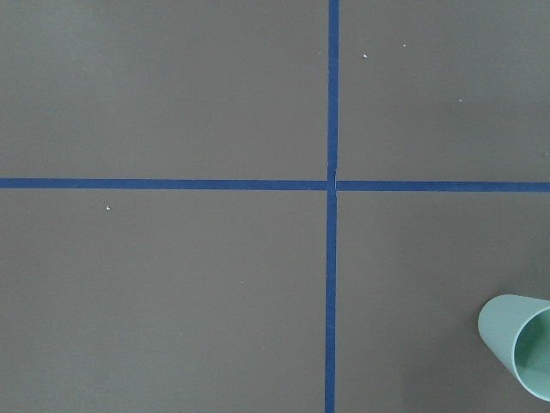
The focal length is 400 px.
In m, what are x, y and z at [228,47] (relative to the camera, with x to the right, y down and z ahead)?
(-0.046, -0.158, 0.392)

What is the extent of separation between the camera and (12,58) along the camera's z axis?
401mm

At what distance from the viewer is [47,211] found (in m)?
0.403

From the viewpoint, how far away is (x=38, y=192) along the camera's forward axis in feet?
1.321

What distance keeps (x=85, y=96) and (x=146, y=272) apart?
0.186 metres

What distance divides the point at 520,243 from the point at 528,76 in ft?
0.531

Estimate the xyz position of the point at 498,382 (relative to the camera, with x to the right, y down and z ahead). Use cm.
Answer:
(22.0, 17.1, 39.0)

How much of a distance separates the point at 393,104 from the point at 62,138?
1.084ft

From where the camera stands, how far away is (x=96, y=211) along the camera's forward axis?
0.401m

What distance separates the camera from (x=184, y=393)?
402 mm

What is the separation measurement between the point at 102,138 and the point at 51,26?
0.125m

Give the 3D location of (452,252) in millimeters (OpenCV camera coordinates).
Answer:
(173, 43, 389)

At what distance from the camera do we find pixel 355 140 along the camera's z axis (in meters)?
0.390

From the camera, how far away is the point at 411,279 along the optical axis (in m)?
0.391

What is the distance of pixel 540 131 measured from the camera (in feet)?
1.256

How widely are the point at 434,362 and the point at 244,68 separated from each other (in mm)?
344

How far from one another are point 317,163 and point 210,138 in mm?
108

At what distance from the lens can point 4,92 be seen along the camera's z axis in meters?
0.402
